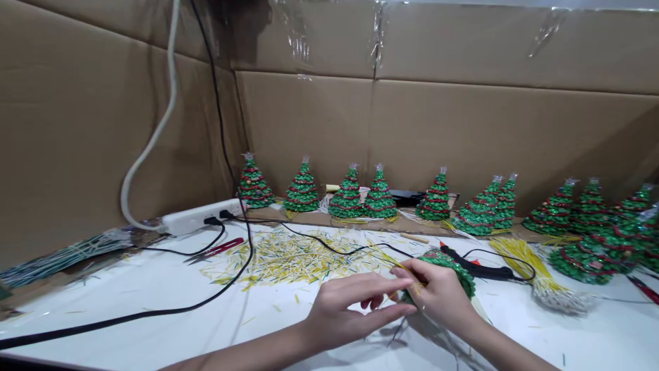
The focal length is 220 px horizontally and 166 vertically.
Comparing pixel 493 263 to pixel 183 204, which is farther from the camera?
pixel 183 204

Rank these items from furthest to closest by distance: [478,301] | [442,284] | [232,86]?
[232,86] → [478,301] → [442,284]

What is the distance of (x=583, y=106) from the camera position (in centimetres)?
44.8

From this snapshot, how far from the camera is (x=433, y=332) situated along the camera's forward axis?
0.241 m

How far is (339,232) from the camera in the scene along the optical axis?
52.8cm

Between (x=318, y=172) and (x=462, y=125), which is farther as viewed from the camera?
(x=318, y=172)

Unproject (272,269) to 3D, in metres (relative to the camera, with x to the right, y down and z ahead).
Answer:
(-0.099, 0.195, 0.392)

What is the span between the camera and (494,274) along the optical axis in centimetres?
33.2

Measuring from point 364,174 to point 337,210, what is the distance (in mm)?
170

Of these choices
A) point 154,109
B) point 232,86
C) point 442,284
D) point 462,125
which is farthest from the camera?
point 232,86

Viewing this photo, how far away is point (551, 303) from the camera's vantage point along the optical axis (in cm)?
25.3

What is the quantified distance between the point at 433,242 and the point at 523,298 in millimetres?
204

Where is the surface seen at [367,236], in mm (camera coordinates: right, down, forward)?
(89, 160, 507)

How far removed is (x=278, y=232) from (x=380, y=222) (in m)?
0.252

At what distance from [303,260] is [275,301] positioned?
0.100 meters

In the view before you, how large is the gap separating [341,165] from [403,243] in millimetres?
350

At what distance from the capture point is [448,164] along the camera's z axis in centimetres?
59.5

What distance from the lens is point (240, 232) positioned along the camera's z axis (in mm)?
533

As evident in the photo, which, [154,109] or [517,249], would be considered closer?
[517,249]

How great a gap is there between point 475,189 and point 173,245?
760 millimetres

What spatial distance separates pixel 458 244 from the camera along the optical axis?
1.444 ft

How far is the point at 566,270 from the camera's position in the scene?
1.097 feet

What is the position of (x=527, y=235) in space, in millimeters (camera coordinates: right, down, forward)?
(514, 170, 483)
